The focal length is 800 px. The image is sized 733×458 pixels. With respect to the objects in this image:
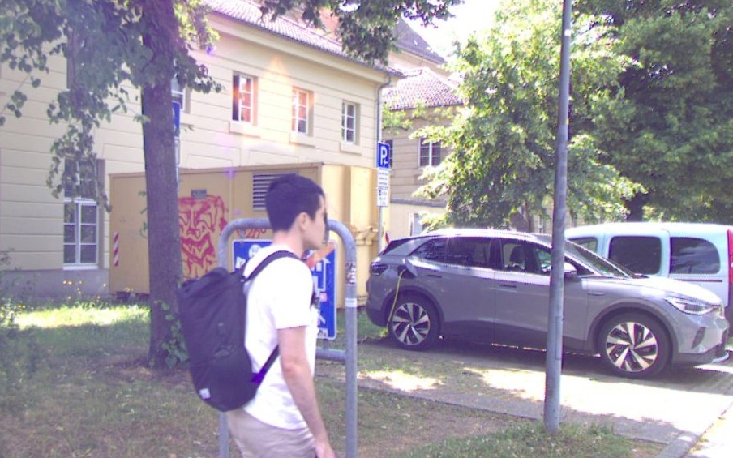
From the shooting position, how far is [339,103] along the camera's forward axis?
30.2 m

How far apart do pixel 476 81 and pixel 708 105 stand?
7386mm

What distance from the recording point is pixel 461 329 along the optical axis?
10722 mm

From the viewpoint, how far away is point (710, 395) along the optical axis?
28.8 feet

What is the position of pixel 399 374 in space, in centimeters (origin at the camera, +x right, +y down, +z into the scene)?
(32, 153, 887)

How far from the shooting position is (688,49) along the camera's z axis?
21034 millimetres

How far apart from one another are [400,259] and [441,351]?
134cm

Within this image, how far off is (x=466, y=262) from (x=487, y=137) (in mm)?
4391

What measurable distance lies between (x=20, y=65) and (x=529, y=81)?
1226 cm

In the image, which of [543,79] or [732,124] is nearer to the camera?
[543,79]

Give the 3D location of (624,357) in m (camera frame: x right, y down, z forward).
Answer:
(2.89, 1.42, 9.75)

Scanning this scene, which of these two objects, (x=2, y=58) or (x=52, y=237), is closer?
(x=2, y=58)

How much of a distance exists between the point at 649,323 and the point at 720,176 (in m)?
16.1

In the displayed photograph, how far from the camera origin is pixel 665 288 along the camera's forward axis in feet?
31.8

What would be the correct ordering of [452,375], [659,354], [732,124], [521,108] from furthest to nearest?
[732,124] > [521,108] > [659,354] > [452,375]

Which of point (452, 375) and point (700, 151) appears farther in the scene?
point (700, 151)

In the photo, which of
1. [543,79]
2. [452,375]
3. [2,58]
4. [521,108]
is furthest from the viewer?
[543,79]

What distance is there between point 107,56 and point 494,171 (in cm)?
1295

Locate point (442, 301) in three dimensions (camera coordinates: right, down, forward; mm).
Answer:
(945, 914, 10777)

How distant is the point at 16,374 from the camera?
18.1 ft

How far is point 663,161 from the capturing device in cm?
2061

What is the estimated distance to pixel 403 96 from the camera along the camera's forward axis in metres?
43.5

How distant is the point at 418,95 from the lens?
140ft
